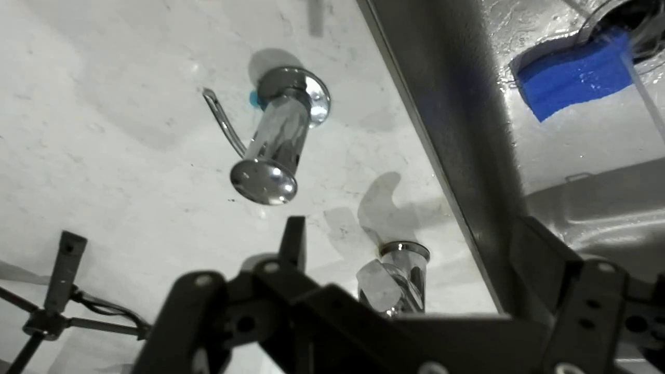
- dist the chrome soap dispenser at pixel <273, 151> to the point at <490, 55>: 37.6 cm
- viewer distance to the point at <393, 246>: 37.3 cm
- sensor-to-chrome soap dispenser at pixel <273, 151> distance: 20.7 cm
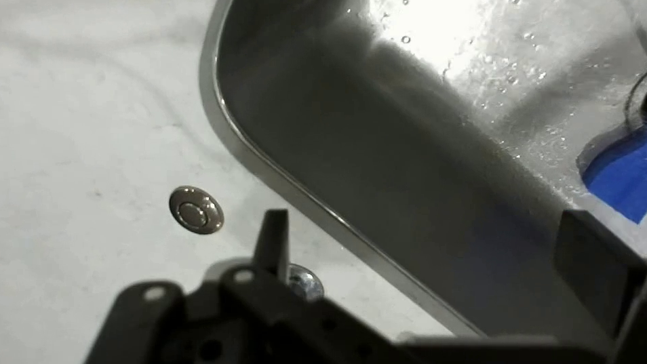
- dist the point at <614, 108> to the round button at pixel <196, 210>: 43.0 cm
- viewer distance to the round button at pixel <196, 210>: 39.7 cm
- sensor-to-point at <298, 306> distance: 9.8 cm
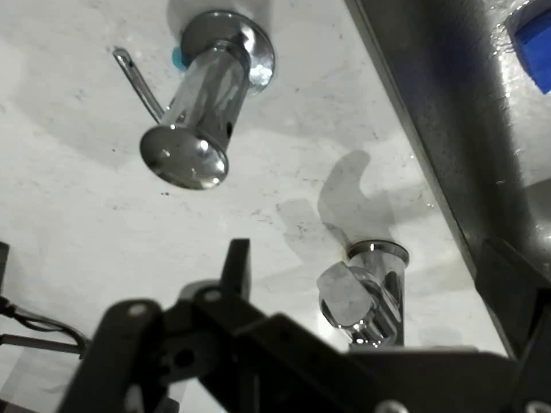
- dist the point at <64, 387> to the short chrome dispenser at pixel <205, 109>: 97.4 cm
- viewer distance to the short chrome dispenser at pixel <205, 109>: 17.8 cm
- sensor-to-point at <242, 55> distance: 21.8 cm
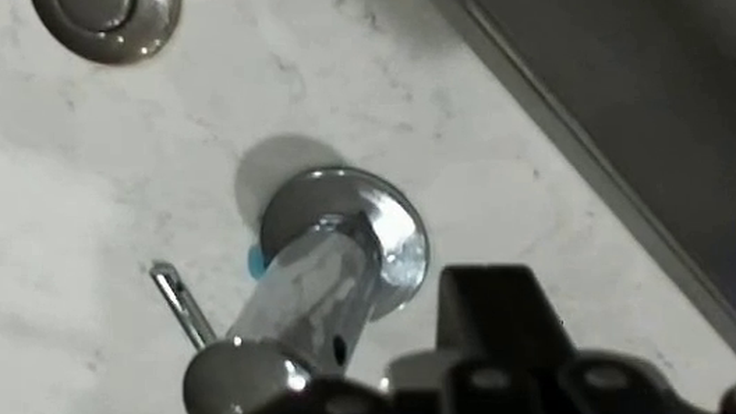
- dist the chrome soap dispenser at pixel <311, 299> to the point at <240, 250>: 6.8 cm
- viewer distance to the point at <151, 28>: 28.3 cm
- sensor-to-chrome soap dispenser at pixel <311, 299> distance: 24.9 cm
